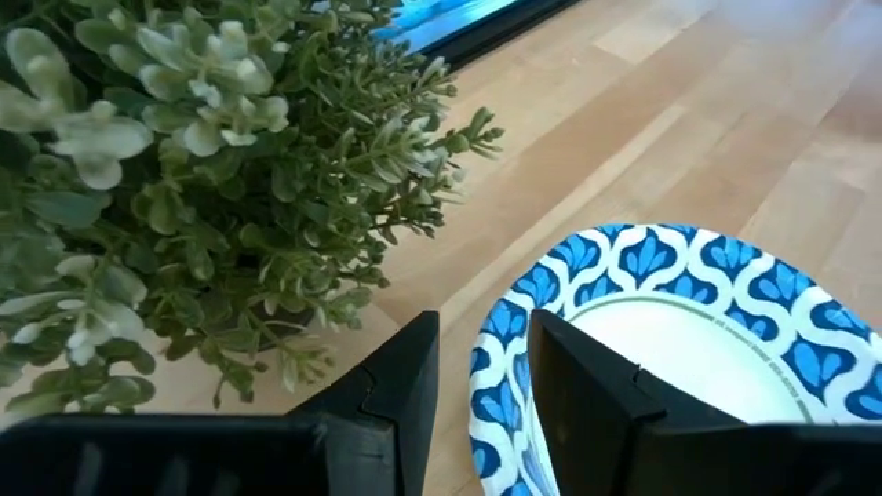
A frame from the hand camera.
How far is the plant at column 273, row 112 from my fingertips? about 6.7 cm
